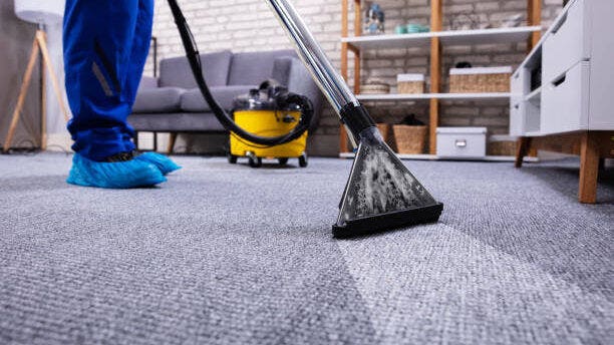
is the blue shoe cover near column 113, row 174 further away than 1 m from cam yes
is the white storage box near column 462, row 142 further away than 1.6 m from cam yes
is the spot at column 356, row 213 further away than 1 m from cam yes
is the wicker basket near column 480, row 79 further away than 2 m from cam yes
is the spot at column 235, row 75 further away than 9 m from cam no
